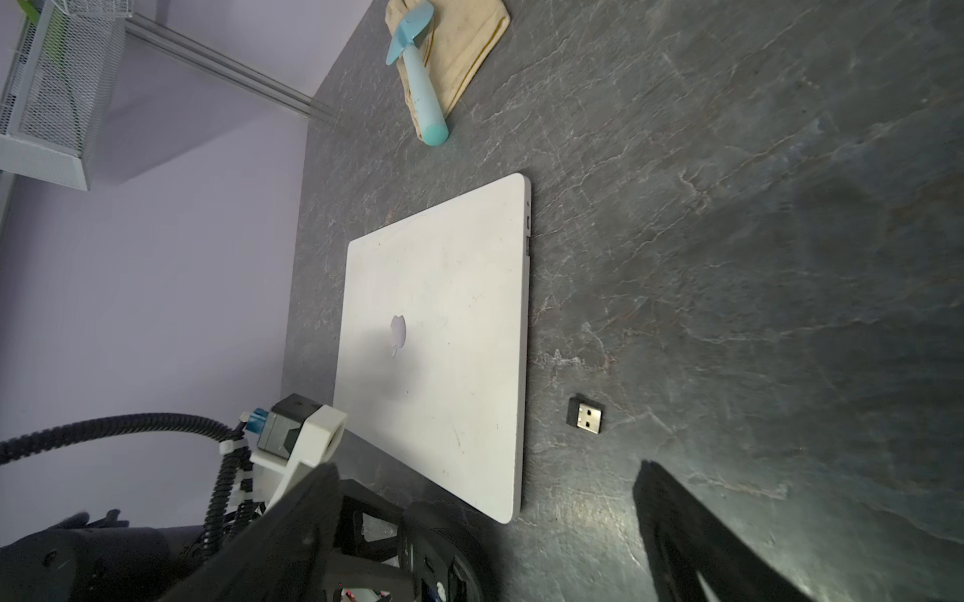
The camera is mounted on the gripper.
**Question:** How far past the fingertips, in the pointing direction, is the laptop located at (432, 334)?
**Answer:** about 17.6 centimetres

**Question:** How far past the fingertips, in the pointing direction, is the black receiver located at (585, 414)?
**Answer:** about 7.6 centimetres

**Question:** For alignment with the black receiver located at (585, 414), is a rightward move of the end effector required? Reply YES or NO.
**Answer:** YES

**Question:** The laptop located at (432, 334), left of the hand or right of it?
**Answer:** left

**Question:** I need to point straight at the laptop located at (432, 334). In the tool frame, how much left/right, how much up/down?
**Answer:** left: 4.6 centimetres, then down: 6.8 centimetres

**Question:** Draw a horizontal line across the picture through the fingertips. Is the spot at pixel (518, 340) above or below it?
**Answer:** above

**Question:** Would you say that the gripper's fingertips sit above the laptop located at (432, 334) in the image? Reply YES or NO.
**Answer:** NO

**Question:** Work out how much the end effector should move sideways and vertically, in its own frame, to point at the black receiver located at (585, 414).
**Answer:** right: 5.4 centimetres, then down: 5.1 centimetres

